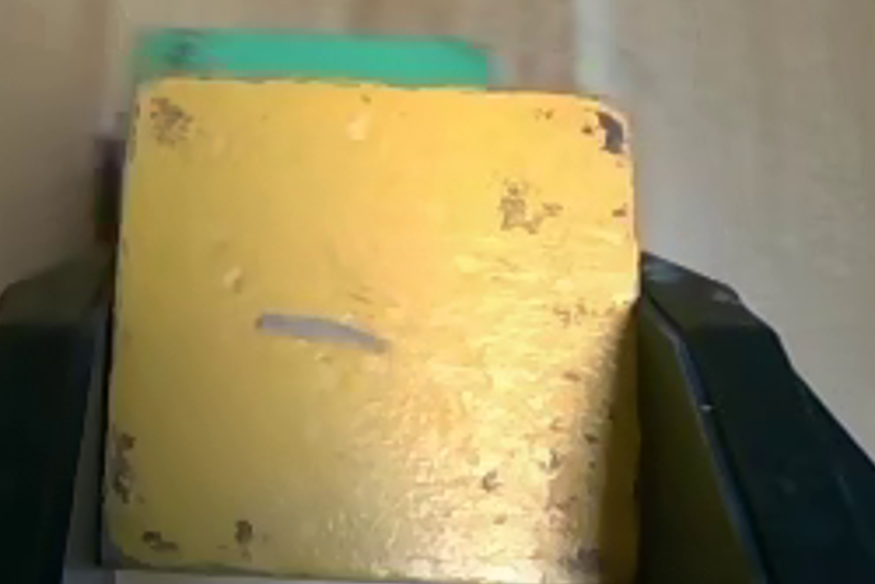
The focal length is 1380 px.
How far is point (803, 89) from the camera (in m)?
0.235
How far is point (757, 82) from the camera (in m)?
0.235
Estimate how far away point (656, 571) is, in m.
0.101
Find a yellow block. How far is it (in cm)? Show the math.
Location: (376, 285)
Edge pixels: (116, 320), (630, 344)
Apparent span = √((630 − 116)² + (344 − 320)²) = 515 px
True span ≈ 4.0 cm
Distance from the camera = focal length × true span ÷ apparent span = 1380 × 4.0 ÷ 515 = 10.7 cm
